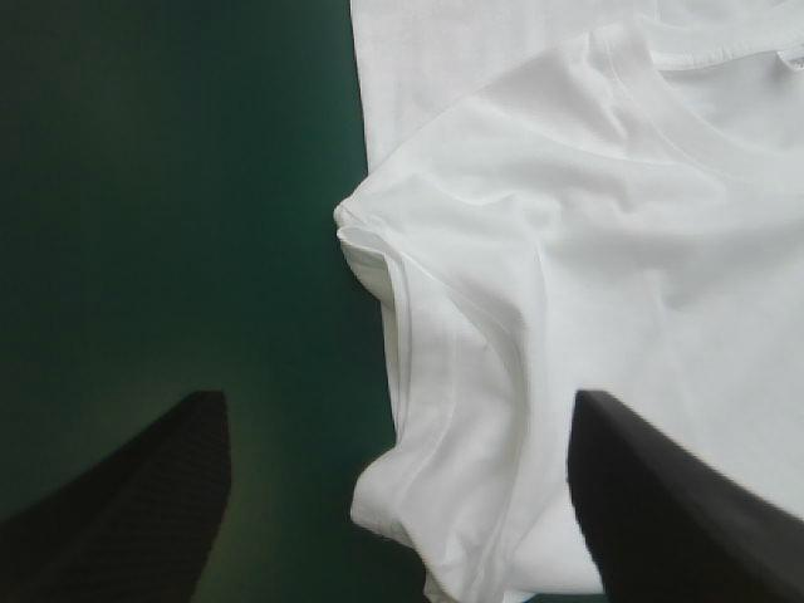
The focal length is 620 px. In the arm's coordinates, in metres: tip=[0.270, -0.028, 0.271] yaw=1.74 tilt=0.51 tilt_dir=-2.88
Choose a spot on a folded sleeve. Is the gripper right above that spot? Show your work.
Folded sleeve: pixel (439, 377)
Spot straight below the gripper: (422, 390)
Gap right in the picture ≈ 0.008 m
Gap up in the picture ≈ 0.007 m
Picture right, in the arm's axes = (cos(yaw), sin(yaw)) = (cos(1.74), sin(1.74)) = (-0.168, 0.986)
Picture up, in the arm's axes = (-sin(yaw), cos(yaw)) = (-0.986, -0.168)
Move = gap right · picture right + gap up · picture up = 0.008 · (-0.168, 0.986) + 0.007 · (-0.986, -0.168) = (-0.008, 0.007) m
Target = tip + move = (0.270, -0.028) + (-0.008, 0.007) = (0.262, -0.021) m
Distance to move = √((-0.008)² + 0.007²) = 0.011 m
Lined up (within 0.02 m)? 0.011 < 0.02, so yes
